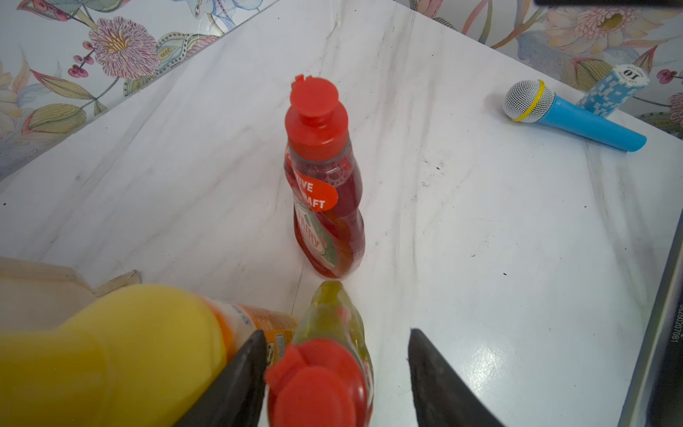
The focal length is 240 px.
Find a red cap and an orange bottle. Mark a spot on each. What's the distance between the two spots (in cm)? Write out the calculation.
Red cap: at (316, 119), depth ≈ 9.7 cm
Orange bottle: at (321, 168), depth ≈ 11.3 cm
Gap across the image ≈ 1.6 cm
Depth gap = 11.3 - 9.7 = 1.6 cm
Total distance = √(gap across the image² + depth gap²) = √(1.6² + 1.6²) = 2.3 cm
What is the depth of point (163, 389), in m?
0.062
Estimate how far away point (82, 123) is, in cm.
39.1
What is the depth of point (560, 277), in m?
0.267
